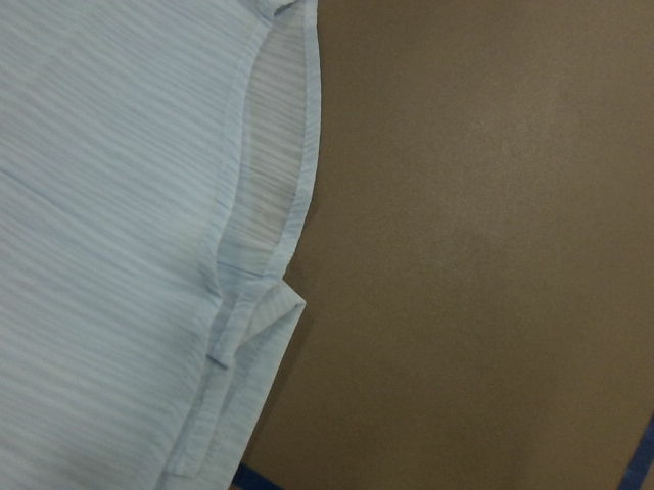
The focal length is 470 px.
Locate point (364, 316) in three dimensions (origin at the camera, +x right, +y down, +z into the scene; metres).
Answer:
(0.017, 0.035, 0.222)

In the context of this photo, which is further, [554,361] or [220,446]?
[554,361]

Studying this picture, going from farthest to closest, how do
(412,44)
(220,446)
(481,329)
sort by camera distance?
(412,44) > (481,329) > (220,446)

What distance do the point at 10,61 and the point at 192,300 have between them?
0.471 ft

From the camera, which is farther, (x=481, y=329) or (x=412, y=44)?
(x=412, y=44)

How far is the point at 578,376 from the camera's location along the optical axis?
229mm

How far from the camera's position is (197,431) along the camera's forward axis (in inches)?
8.10

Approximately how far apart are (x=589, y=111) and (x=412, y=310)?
0.15 m

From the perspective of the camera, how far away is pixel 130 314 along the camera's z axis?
0.21m

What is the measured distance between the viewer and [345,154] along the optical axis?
0.770ft

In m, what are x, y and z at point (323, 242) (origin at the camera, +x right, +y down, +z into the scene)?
(-0.002, -0.001, 0.226)

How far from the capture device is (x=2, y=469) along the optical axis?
7.81 inches

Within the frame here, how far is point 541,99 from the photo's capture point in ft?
0.82

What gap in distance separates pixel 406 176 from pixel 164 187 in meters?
0.12

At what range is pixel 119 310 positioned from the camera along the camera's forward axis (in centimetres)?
21.2

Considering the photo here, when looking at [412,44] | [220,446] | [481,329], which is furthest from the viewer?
[412,44]

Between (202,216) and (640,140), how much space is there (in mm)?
232

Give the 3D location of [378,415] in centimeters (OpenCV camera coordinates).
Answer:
(2.3, 7.9, 21.6)

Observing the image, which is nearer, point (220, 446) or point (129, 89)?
point (220, 446)

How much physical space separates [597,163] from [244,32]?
19.5 cm

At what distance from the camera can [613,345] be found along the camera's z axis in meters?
0.23

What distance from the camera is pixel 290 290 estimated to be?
0.711 ft
